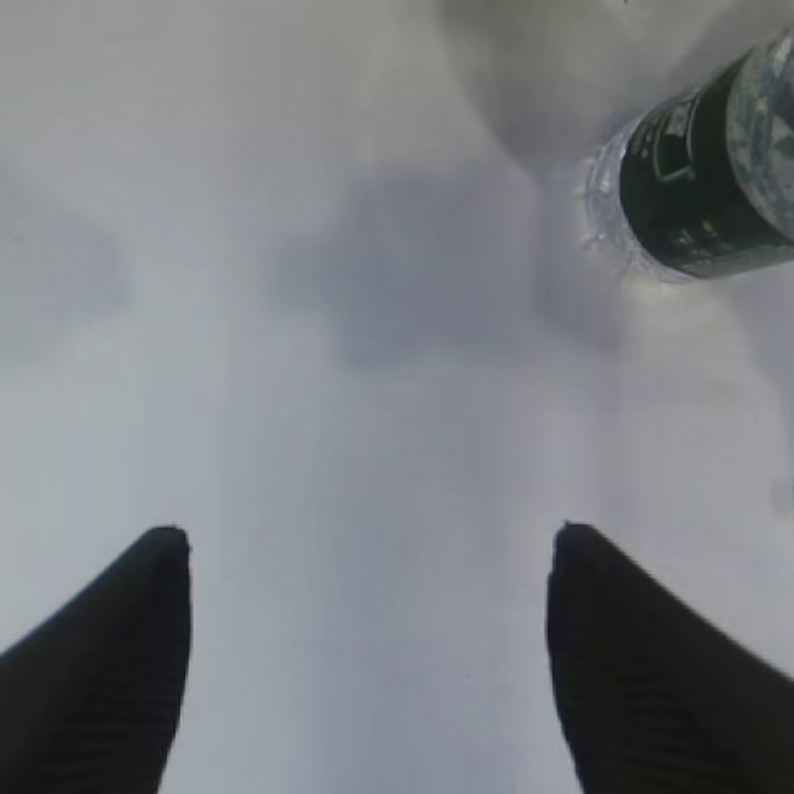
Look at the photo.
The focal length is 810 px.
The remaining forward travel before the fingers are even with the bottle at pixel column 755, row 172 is nine centimetres.
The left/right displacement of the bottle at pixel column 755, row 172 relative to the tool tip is nine centimetres to the right.
